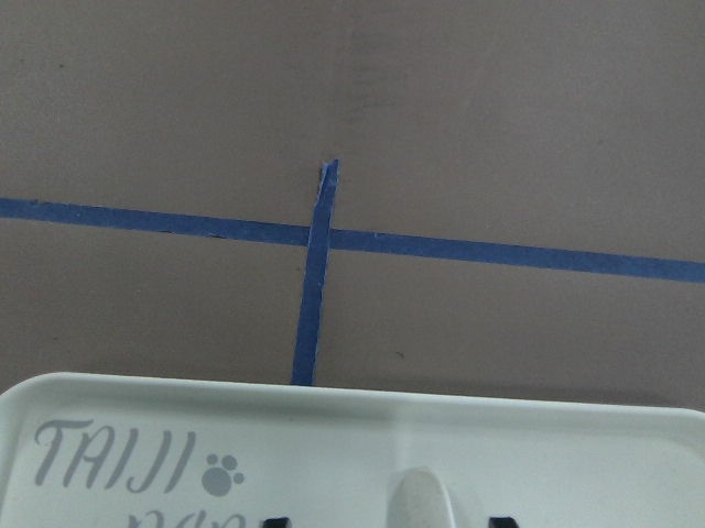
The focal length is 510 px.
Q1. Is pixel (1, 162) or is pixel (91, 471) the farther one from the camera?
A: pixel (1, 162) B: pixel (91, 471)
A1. A

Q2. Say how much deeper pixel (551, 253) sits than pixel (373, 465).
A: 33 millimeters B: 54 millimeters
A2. A

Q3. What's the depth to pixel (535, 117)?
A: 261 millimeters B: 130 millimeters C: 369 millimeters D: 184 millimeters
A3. A

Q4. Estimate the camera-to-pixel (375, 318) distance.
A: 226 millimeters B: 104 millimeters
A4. A

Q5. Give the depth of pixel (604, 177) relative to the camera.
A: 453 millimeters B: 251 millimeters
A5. B

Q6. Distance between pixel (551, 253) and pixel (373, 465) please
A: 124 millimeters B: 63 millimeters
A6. A

